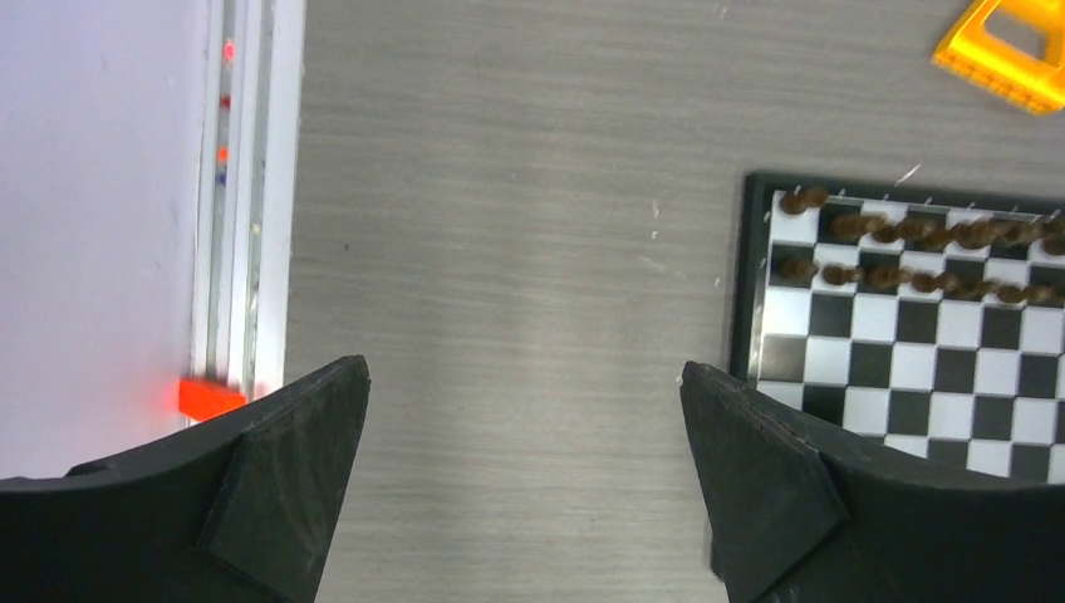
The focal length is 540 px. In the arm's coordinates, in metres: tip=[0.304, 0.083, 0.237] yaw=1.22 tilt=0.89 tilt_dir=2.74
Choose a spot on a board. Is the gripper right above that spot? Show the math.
Board: pixel (929, 369)
Going straight down, the gripper lands at: (507, 334)
Error right in the image: about 0.296 m
Error up in the image: about -0.026 m
Image right, in the arm's axes = (cos(yaw), sin(yaw)) = (cos(1.22), sin(1.22)) = (0.344, 0.939)
Image up, in the arm's axes = (-sin(yaw), cos(yaw)) = (-0.939, 0.344)
Move = error right * image right + error up * image up = 0.296 * (0.344, 0.939) + (-0.026) * (-0.939, 0.344) = (0.126, 0.269) m
Target = tip + move = (0.304, 0.083) + (0.126, 0.269) = (0.430, 0.352) m
Distance to move = sqrt(0.126^2 + 0.269^2) = 0.297 m
Lined up (within 0.02 m)? 0.297 >= 0.02, so no
